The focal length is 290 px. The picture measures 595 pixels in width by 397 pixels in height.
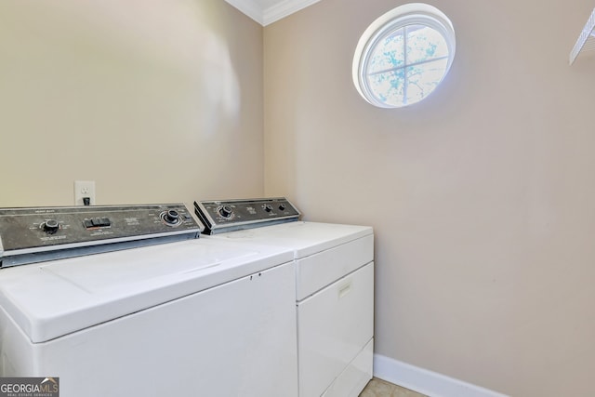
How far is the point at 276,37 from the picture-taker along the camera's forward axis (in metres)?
2.11

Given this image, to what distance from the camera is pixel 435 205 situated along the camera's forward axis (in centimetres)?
149

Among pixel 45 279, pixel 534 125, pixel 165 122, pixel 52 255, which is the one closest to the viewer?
pixel 45 279

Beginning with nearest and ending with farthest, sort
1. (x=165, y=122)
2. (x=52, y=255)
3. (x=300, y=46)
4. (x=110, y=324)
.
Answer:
(x=110, y=324), (x=52, y=255), (x=165, y=122), (x=300, y=46)

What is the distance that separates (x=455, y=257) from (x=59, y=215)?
5.56ft

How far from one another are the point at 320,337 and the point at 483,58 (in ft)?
4.78

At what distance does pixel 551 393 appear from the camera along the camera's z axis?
1257 mm

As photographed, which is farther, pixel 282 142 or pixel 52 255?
pixel 282 142

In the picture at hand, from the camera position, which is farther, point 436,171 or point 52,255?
point 436,171

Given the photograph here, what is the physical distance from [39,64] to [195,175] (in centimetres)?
81

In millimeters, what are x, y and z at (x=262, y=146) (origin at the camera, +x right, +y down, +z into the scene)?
(-264, -395, 2184)

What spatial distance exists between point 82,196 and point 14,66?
20.8 inches

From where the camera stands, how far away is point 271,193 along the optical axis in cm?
217

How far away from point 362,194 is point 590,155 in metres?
0.99

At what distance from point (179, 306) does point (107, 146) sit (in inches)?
40.2

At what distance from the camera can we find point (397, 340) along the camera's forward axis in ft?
5.35

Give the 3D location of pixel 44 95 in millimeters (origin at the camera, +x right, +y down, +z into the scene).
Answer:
(-1005, -409, 1143)

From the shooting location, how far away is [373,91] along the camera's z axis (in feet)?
6.22

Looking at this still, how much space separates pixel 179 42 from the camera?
63.5 inches

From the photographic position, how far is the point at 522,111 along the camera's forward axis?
128 cm

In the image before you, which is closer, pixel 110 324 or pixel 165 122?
pixel 110 324

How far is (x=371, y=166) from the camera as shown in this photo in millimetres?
1692

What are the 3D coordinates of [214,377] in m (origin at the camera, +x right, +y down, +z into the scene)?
(-0.21, 0.45, 0.73)
